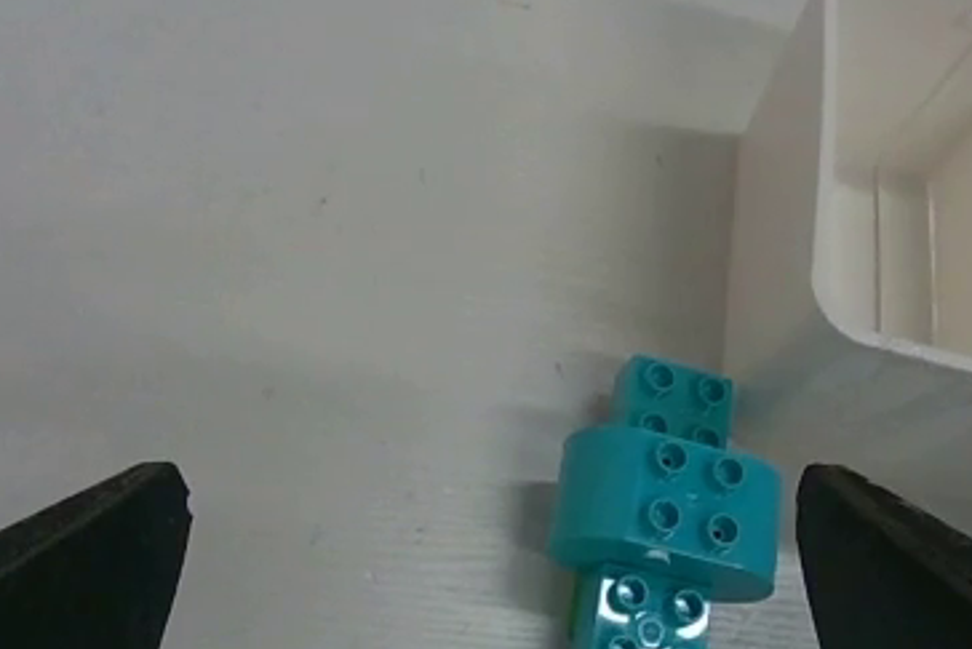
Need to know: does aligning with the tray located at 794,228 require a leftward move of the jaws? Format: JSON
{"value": false}

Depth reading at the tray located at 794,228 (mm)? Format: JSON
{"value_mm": 282}

